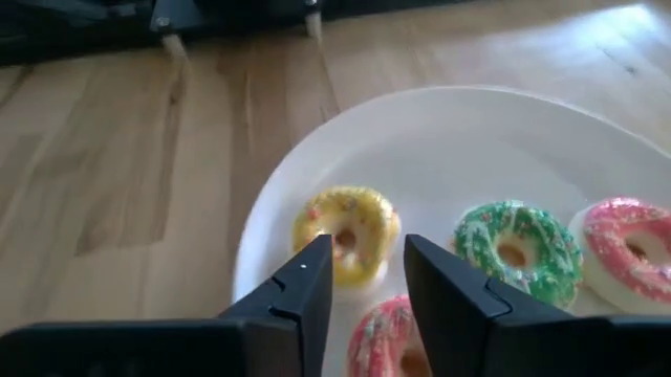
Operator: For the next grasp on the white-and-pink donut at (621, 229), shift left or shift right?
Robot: right
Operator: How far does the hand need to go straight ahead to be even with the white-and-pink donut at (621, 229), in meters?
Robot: approximately 0.023 meters
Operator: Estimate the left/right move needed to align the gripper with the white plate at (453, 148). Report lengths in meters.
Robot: 0.050 meters right
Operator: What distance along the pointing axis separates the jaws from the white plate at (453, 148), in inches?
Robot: approximately 3.2 inches
